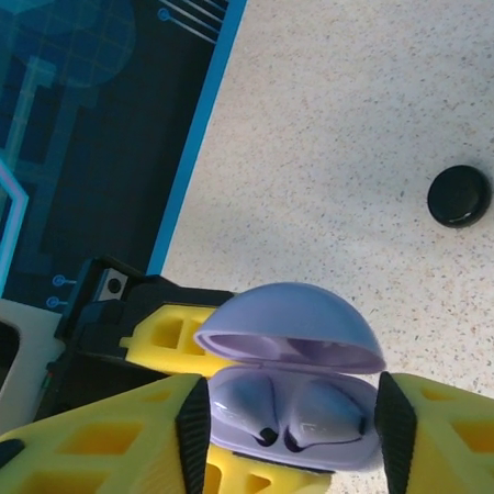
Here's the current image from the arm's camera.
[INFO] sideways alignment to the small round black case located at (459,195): 128 millimeters right
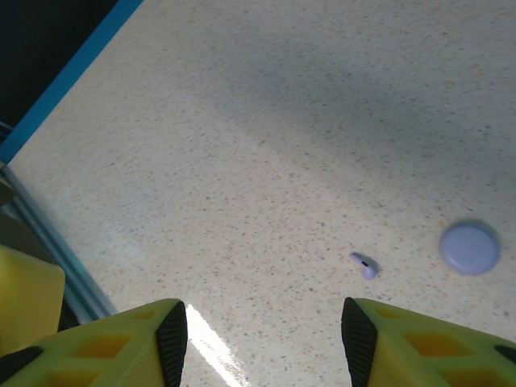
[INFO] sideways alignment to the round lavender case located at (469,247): 197 millimeters right
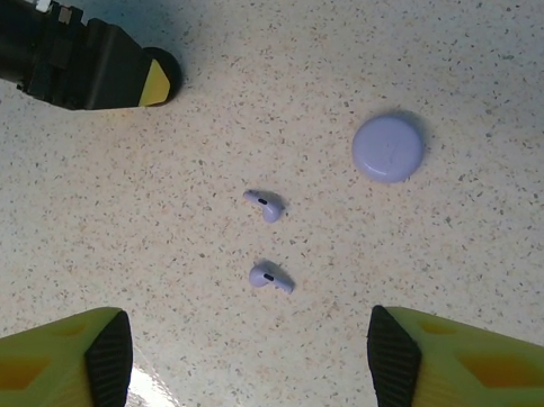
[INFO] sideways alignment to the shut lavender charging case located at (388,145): 99 millimeters right
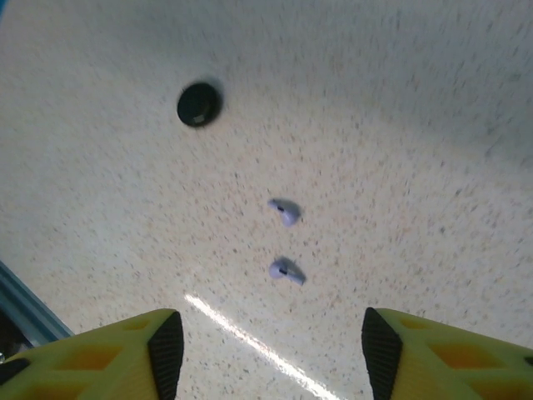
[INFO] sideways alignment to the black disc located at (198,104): 73 millimeters left
